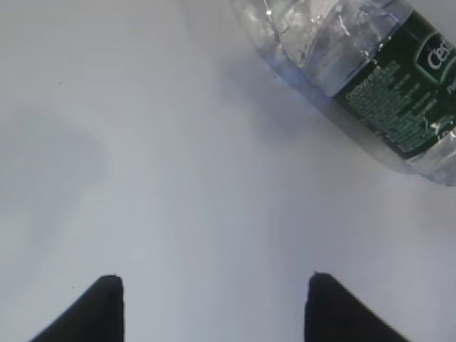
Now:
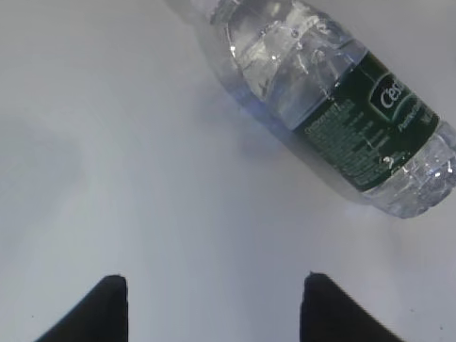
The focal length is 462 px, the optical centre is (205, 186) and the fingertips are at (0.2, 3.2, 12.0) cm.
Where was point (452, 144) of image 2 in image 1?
out of view
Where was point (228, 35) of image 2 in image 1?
out of view
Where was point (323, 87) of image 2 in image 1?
[366, 50]
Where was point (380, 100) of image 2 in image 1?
[427, 61]
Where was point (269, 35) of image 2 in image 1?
out of view
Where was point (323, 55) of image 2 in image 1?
[366, 15]
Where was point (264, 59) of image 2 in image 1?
[302, 23]
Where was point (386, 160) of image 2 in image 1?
[432, 126]
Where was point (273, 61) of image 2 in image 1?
[312, 24]
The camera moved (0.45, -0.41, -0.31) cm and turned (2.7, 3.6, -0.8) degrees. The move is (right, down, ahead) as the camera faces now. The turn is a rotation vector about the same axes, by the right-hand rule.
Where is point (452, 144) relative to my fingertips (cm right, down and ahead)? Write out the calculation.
Same point in image 1: out of view, so can't triangulate
Estimated depth ~ 24.5 cm
Right of the camera ~ 12.9 cm
Down from the camera ~ -2.2 cm
From the fingertips = (right, down, depth) - fingertips = (12.9, -2.2, 24.5) - (0.2, 3.2, 12.0) = (12.7, -5.4, 12.5) cm
Would the fingertips close on that exact spot? no
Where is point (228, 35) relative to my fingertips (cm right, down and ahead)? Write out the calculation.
Same point in image 1: out of view, so can't triangulate
Estimated depth ~ 26.7 cm
Right of the camera = (x - centre x) * depth / focal length = (228 - 205) * 26.7 / 462 = 1.3 cm
Down from the camera = (y - centre y) * depth / focal length = (35 - 186) * 26.7 / 462 = -8.7 cm
From the fingertips = (right, down, depth) - fingertips = (1.3, -8.7, 26.7) - (0.2, 3.2, 12.0) = (1.1, -11.9, 14.7) cm
Would the fingertips close on that exact spot? no
